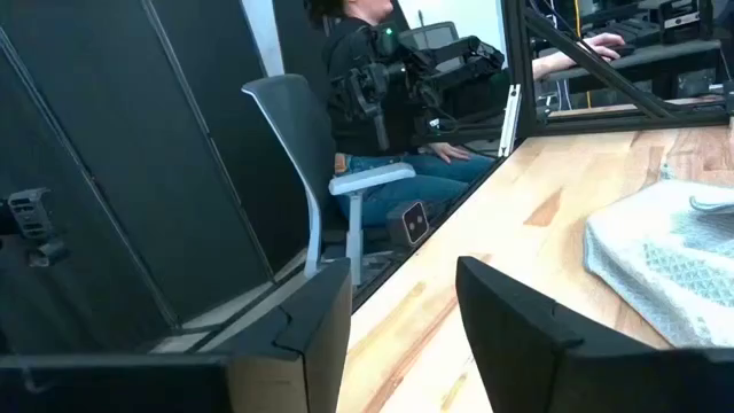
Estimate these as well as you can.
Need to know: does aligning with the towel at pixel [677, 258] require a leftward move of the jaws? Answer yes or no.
No
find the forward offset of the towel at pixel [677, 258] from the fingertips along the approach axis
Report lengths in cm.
17.3
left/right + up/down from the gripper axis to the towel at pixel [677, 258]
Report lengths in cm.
23.5 right, then 8.8 down
